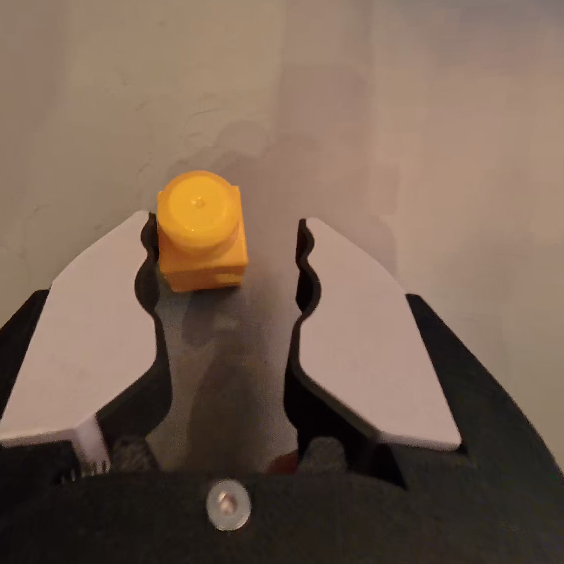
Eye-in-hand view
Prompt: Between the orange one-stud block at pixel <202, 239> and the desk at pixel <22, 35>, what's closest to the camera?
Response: The orange one-stud block.

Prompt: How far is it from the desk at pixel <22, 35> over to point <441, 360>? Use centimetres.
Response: 25.0 centimetres.

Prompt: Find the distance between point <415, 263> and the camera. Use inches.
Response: 7.2 inches.

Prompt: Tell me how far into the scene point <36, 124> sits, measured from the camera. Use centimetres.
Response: 16.7 centimetres.

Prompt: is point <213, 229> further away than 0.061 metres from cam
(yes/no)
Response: Yes.

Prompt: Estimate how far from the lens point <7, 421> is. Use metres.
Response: 0.061 metres.

